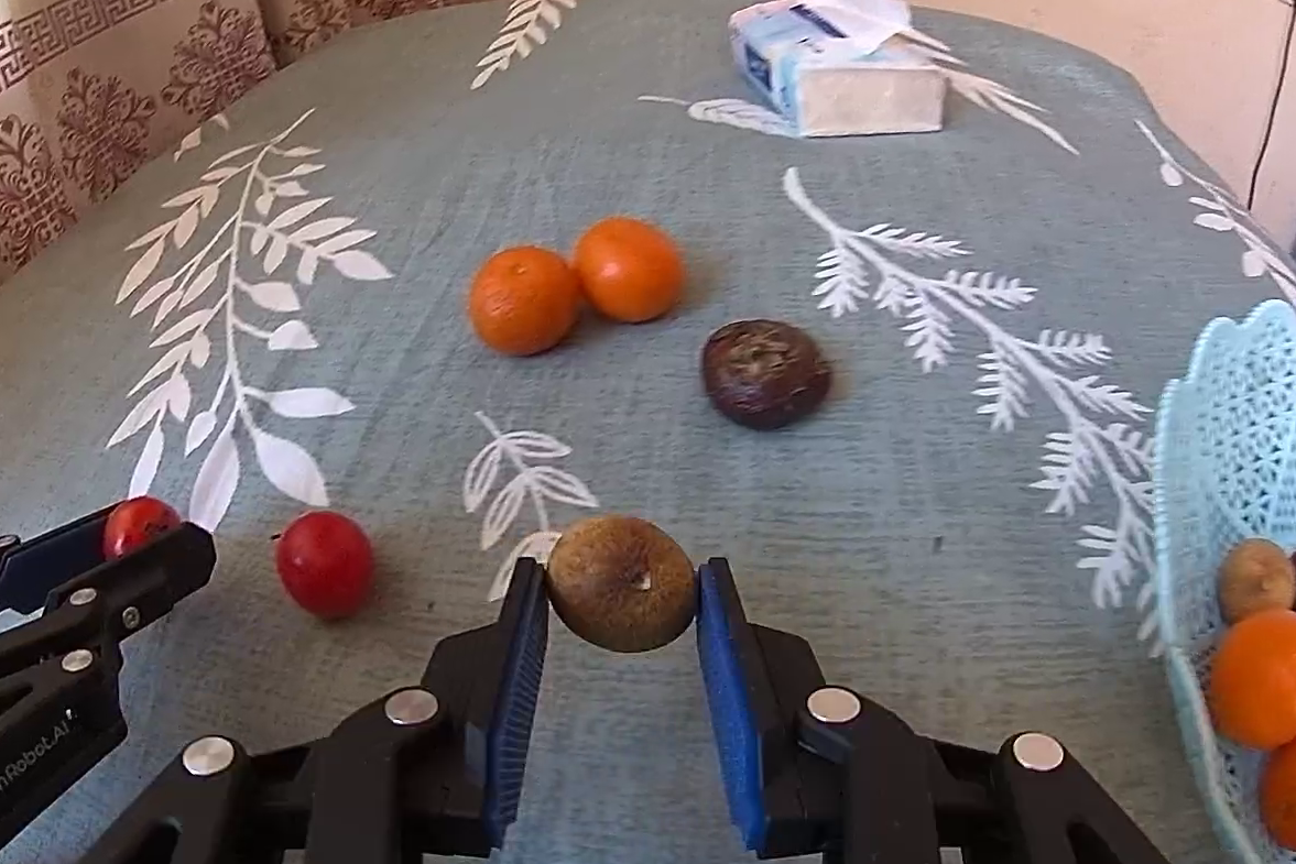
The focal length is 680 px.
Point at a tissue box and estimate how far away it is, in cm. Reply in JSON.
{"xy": [831, 69], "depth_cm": 30.8}
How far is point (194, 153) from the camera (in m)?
0.418
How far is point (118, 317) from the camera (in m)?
0.290
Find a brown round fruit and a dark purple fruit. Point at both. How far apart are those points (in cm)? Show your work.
Brown round fruit: pixel (620, 582), depth: about 11.2 cm
Dark purple fruit: pixel (765, 373), depth: about 19.5 cm
Offset in the image plane: about 5.9 cm
Depth offset = 19.5 - 11.2 = 8.3 cm
Distance = sqrt(offset in the image plane^2 + depth offset^2) = sqrt(5.9^2 + 8.3^2) = 10.2 cm
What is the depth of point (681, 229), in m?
0.284
